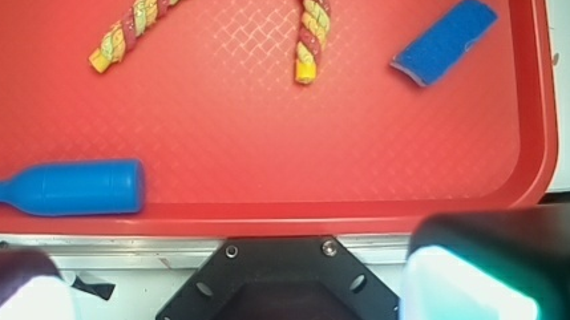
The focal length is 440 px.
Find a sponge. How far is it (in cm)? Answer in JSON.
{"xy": [444, 41], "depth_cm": 28.1}
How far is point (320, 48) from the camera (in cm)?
28.6
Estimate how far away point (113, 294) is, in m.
0.280
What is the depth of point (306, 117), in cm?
28.8
